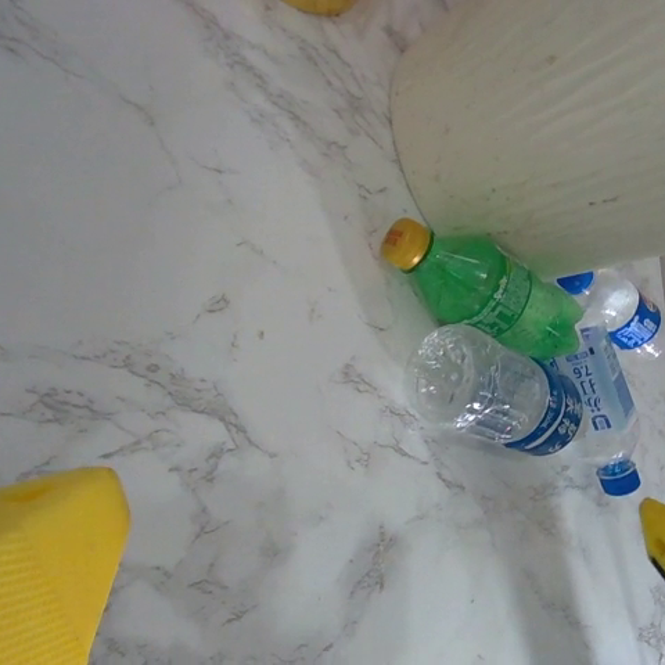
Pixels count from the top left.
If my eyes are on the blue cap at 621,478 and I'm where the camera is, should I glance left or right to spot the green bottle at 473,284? left
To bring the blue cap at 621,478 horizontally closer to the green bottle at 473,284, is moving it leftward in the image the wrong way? no
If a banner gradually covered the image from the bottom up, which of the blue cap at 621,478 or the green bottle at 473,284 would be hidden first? the blue cap
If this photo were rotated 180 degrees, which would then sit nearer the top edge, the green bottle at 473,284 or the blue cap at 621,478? the blue cap
